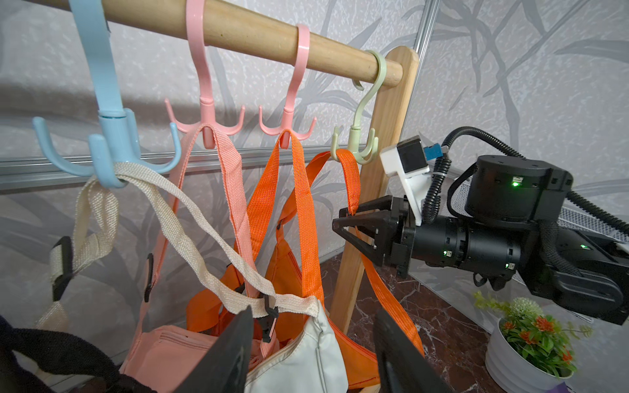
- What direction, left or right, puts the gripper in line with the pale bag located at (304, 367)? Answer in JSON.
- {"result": "left"}
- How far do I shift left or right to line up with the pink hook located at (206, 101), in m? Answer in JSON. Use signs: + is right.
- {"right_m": -0.090}
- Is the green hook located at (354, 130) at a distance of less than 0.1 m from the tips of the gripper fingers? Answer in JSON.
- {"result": false}
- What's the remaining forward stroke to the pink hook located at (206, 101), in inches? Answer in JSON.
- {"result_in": 5.4}
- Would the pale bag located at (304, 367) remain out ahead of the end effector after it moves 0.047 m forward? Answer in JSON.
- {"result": true}
